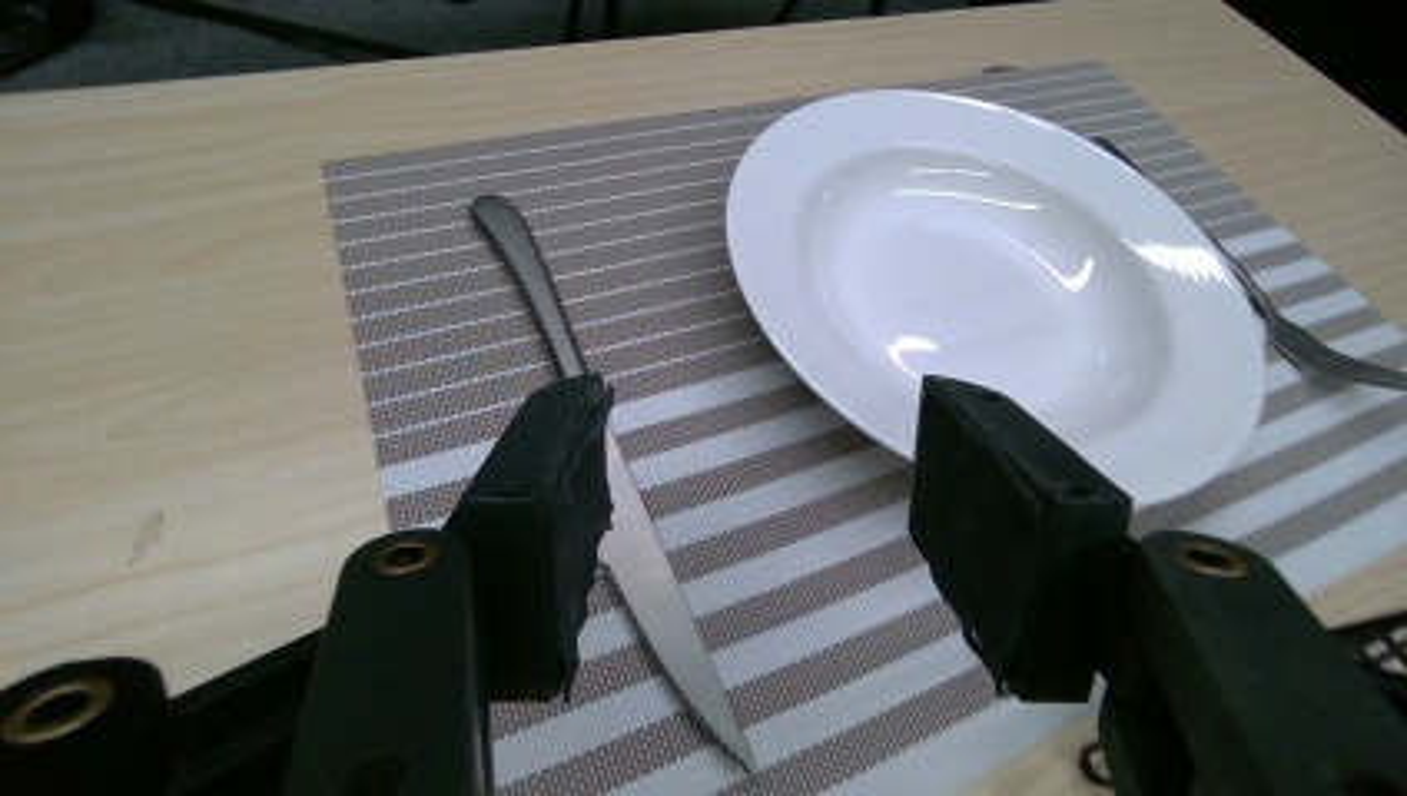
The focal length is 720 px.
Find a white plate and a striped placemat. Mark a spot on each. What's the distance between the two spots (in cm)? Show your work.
White plate: pixel (954, 247), depth ≈ 31.3 cm
Striped placemat: pixel (871, 711), depth ≈ 20.9 cm
Gap across the image ≈ 16.9 cm
Depth gap = 31.3 − 20.9 = 10.4 cm
Total distance = √(gap across the image² + depth gap²) = √(16.9² + 10.4²) = 19.8 cm
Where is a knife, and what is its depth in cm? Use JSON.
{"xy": [632, 552], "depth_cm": 22.2}
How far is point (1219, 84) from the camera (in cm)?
45.3
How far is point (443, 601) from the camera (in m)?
0.06
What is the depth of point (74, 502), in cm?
20.7
